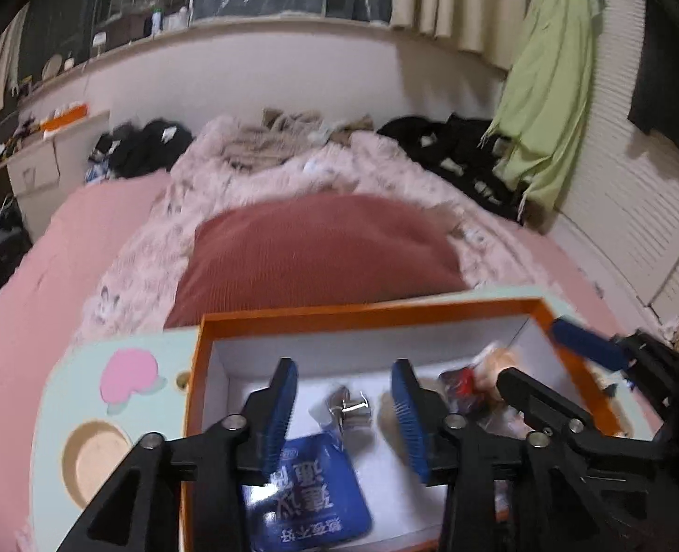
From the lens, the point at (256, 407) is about 8.1cm away.
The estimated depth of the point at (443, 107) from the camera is 106.5cm.
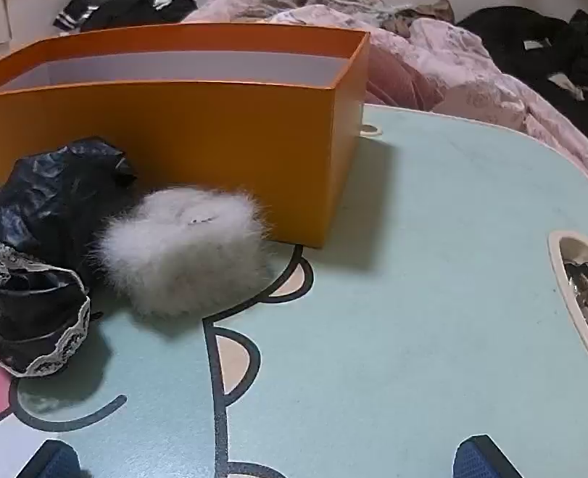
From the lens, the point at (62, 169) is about 13.3cm away.
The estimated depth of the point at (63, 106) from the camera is 15.3cm.
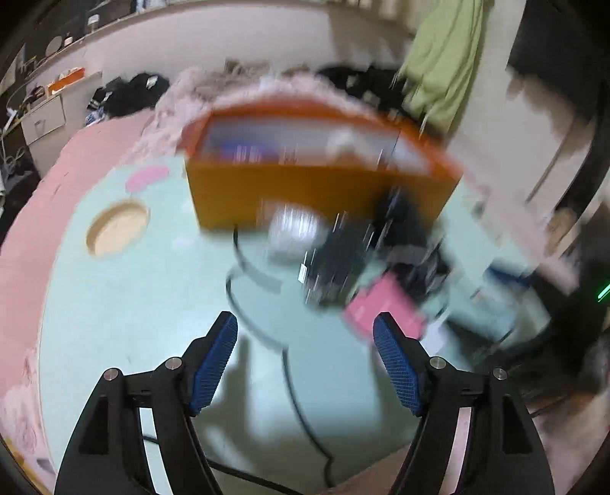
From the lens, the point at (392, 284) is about 17.3cm away.
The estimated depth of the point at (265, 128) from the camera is 24.6cm.
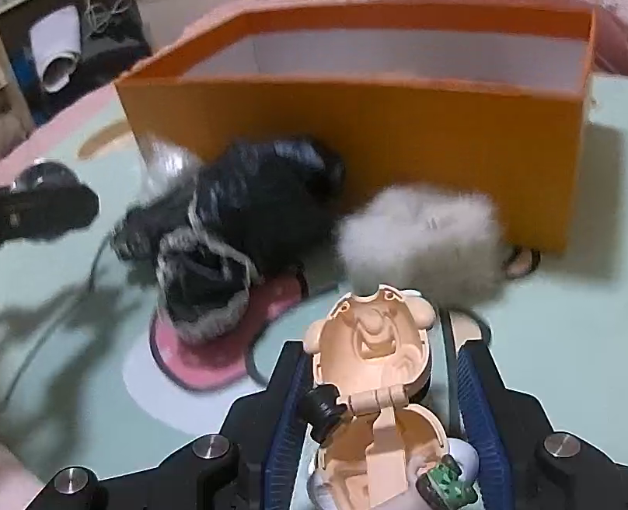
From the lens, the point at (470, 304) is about 15.9cm away.
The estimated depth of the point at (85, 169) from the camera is 31.9cm.
